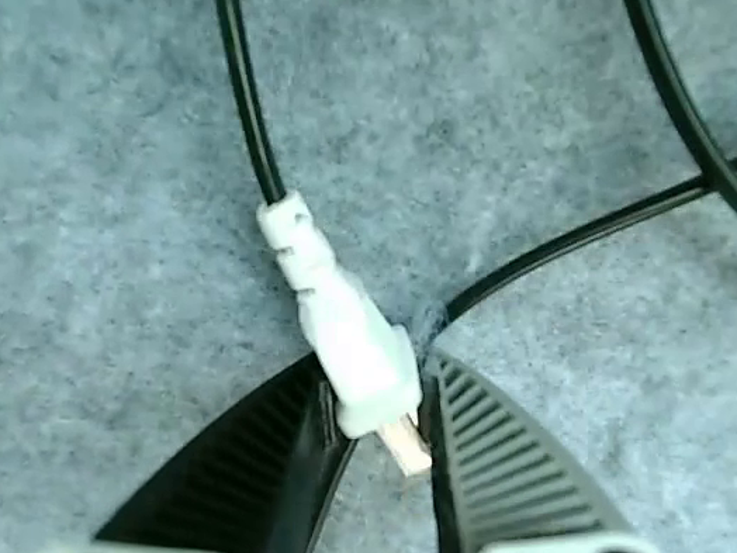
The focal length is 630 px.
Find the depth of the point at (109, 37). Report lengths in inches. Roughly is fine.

4 inches

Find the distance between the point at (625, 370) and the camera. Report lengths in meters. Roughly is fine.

0.12 meters

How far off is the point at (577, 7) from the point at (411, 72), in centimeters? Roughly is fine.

3 centimeters

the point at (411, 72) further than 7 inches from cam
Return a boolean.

false

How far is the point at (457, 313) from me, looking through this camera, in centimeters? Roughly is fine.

12 centimeters

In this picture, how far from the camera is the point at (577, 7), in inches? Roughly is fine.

4 inches

